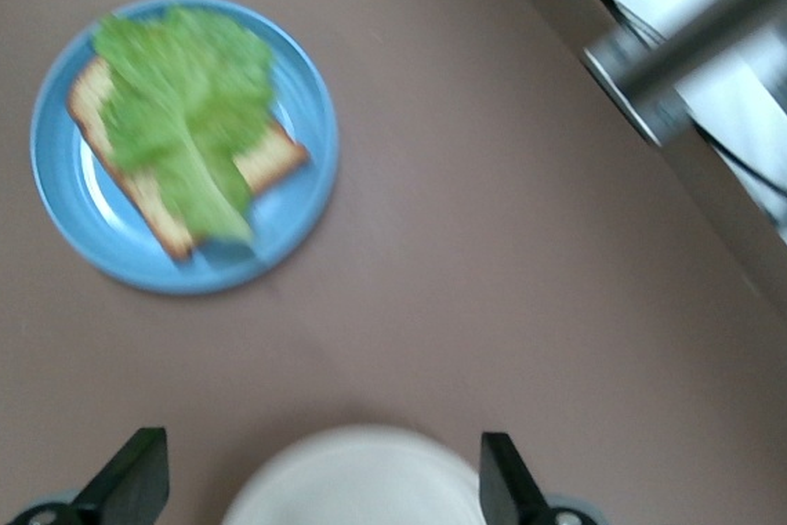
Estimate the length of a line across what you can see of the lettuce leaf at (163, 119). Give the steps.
True size ~ 9.9 cm
Opposite edges: (102, 113), (265, 129)
Size in the image = sqrt((265 - 102)**2 + (129 - 113)**2) = 164 px
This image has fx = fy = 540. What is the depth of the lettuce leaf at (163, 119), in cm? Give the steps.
Depth = focal length * true size / size in the image = 540 * 9.9 / 164 = 32.6 cm
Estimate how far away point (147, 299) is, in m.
0.344
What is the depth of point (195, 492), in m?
0.327
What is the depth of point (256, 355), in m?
0.343
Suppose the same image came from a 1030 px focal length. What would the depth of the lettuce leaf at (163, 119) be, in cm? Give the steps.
Depth = focal length * true size / size in the image = 1030 * 9.9 / 164 = 62.2 cm
